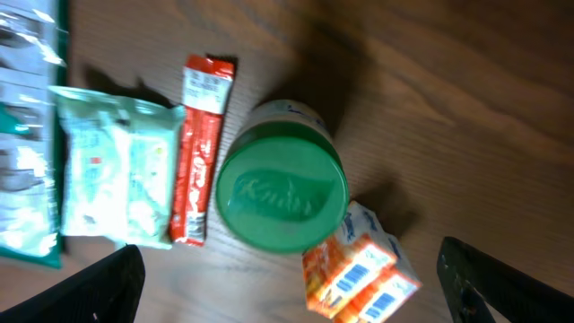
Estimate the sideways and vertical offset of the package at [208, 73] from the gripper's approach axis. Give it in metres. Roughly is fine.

Left by 0.05 metres, up by 0.04 metres.

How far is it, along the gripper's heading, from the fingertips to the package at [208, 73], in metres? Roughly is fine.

0.13 metres.

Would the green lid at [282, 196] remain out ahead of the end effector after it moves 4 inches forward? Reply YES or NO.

NO.

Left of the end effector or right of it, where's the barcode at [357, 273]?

Right.

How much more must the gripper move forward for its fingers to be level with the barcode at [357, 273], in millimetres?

77 millimetres.

